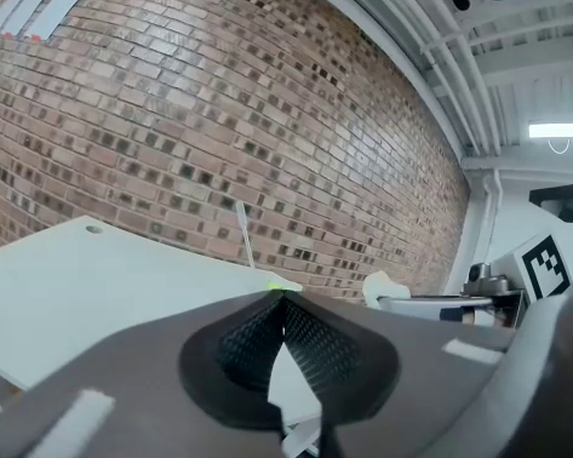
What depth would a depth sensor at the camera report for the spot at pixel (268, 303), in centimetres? 10.0 cm
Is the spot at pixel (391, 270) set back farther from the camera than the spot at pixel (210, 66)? Yes
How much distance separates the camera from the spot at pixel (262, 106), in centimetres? 64.4 cm
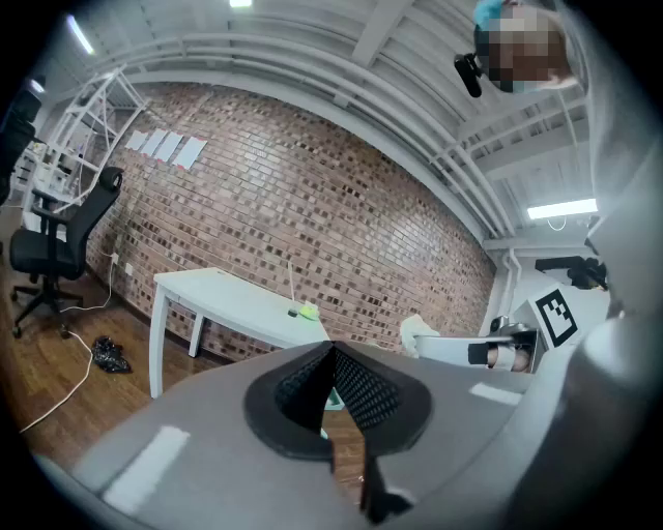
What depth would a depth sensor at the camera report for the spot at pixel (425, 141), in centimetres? 113.2 cm
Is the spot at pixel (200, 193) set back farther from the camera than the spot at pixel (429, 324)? No
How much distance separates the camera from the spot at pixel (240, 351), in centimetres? 105.4 cm
